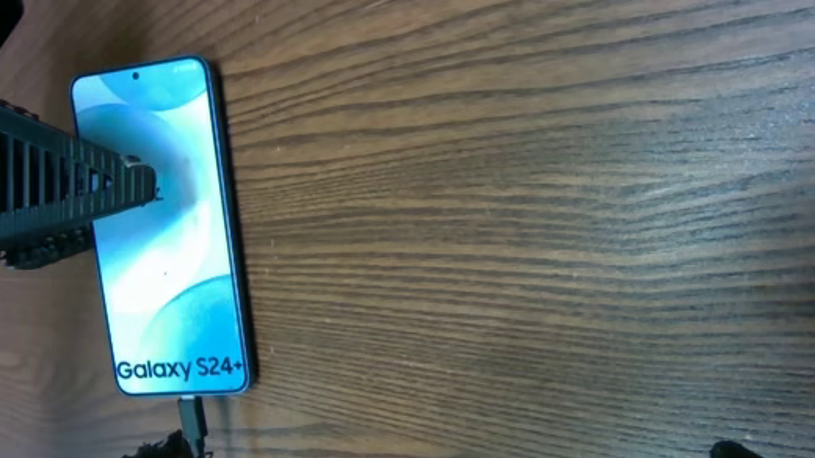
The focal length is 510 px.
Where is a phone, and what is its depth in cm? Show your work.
Position in the image: (146, 107)
Edges: (140, 65), (191, 394)
Span in pixels = √((191 − 140)² + (394 − 65)²) = 333 px
Actual span ≈ 15.8 cm
Depth = focal length × actual span / span in pixels = 510 × 15.8 / 333 = 24.2 cm
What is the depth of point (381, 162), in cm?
18.9
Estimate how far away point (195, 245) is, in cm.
24.2
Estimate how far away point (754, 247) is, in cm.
12.8
